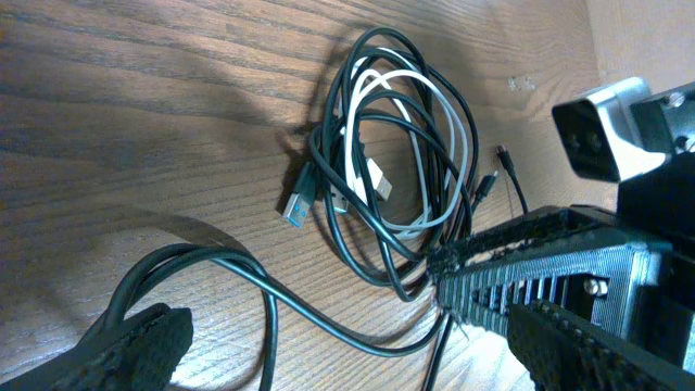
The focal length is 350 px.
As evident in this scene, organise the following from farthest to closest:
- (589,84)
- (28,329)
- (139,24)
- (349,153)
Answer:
(589,84)
(349,153)
(139,24)
(28,329)

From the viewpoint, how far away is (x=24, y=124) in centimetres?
10.8

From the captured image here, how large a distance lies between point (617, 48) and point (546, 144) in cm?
48.3

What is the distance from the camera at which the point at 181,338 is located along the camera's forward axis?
10.1cm

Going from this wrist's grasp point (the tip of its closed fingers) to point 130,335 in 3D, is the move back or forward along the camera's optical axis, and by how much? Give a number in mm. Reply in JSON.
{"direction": "back", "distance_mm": 20}

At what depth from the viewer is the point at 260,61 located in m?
0.170

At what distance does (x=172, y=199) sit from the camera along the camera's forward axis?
136 mm

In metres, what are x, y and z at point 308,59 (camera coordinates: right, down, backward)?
(-0.023, -0.074, -0.191)

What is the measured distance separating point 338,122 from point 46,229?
0.421ft

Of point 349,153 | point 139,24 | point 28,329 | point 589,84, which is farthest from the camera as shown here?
point 589,84

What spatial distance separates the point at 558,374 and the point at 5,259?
15.3 cm

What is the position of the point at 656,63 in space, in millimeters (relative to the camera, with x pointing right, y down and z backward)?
(612, -265, -700)

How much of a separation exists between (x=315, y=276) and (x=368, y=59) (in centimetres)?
13.1

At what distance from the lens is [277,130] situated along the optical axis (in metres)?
0.172

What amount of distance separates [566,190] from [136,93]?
1.747ft

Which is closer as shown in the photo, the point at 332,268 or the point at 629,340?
the point at 629,340

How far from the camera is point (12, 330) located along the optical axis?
10.2 centimetres

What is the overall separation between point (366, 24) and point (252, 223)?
0.152 meters

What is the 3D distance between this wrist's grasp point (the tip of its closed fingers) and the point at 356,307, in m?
0.105

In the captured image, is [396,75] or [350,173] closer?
[350,173]

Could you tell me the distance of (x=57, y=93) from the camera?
0.114 m

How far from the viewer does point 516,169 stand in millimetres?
375

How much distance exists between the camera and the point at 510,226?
186mm

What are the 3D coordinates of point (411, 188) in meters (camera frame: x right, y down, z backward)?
(0.041, -0.005, -0.242)

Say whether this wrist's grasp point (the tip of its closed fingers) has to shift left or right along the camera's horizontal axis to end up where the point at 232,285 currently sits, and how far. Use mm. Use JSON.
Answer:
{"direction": "left", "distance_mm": 49}

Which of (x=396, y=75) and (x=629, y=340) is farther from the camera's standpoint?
(x=396, y=75)

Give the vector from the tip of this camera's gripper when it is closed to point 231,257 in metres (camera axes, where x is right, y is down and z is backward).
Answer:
(-0.047, -0.009, -0.048)
